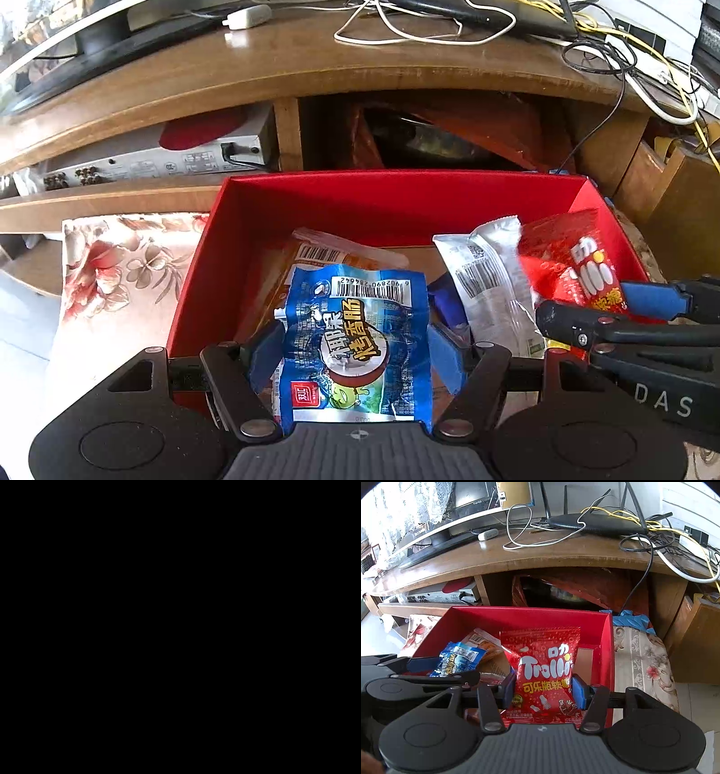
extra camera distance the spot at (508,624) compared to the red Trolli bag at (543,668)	13.6 cm
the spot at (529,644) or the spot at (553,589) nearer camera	the spot at (529,644)
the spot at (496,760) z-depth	3.9 cm
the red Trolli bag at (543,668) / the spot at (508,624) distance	15.5 cm
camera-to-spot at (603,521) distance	28.8 cm
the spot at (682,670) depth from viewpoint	27.5 cm
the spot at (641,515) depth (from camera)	26.0 cm
